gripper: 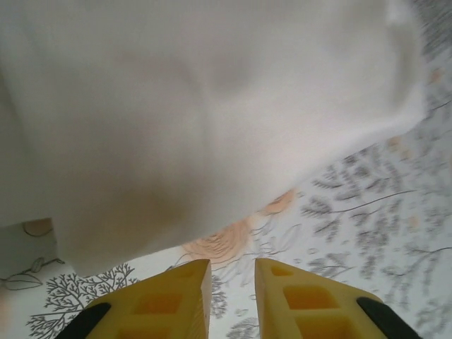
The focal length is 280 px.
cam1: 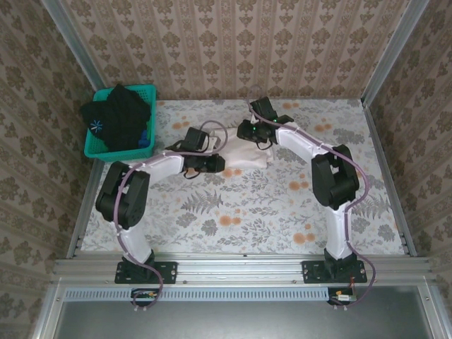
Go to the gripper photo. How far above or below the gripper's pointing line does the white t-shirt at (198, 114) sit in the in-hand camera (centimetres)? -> 4.5 up
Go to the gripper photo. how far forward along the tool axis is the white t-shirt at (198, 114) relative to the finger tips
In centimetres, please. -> 3.3
